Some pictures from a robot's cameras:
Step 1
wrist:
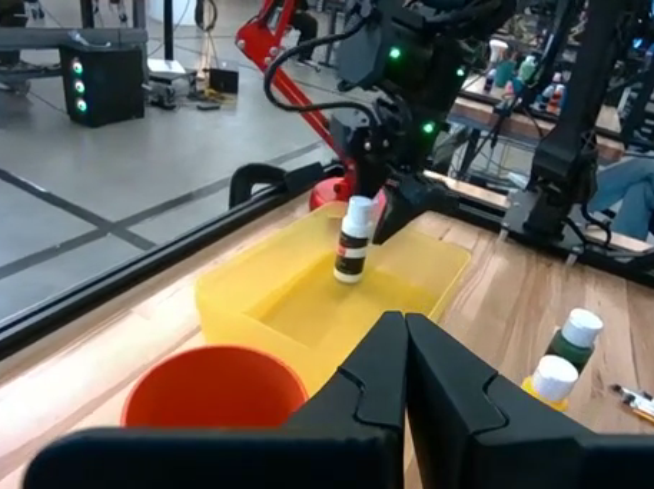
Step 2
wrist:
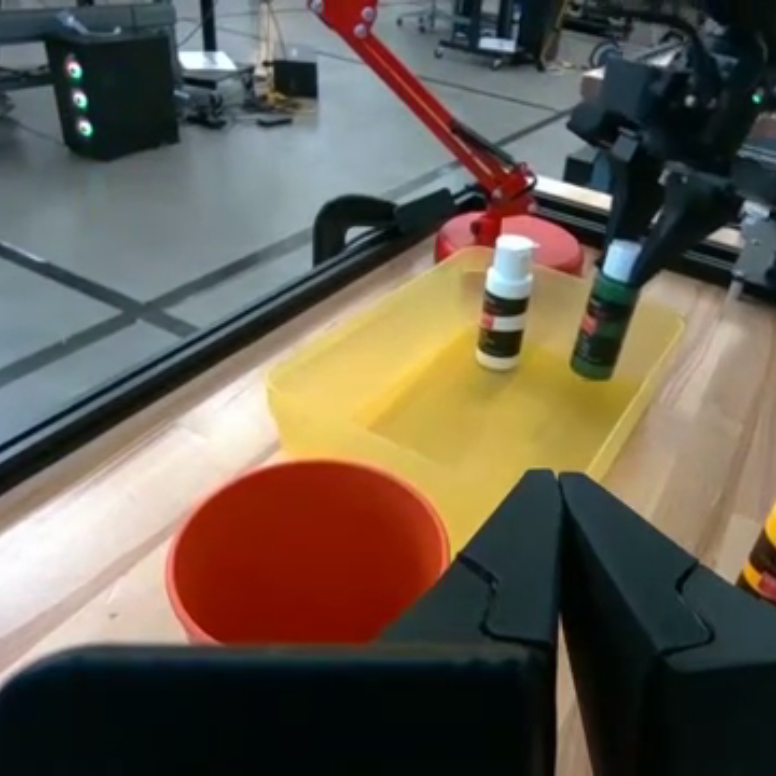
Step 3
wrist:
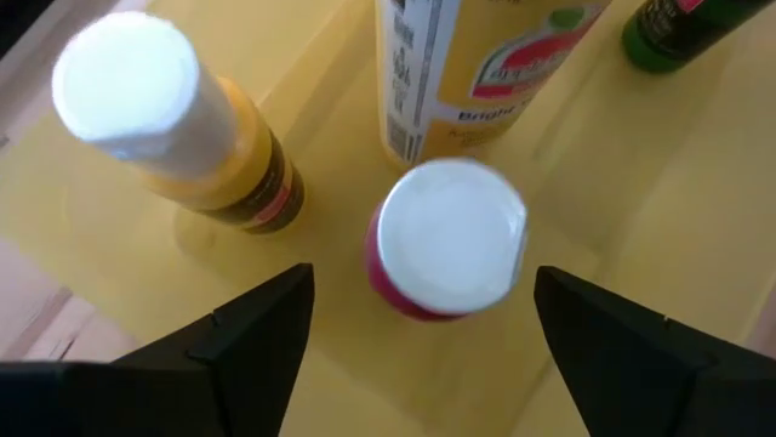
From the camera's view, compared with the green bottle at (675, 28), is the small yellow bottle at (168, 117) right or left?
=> left
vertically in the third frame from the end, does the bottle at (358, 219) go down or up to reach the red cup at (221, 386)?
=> down
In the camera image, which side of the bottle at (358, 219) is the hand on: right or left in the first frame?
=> right
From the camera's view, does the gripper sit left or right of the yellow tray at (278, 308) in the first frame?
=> right
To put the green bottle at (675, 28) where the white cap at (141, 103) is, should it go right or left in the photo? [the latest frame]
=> left
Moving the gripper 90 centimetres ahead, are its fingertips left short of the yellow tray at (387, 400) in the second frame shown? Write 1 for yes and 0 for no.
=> 0
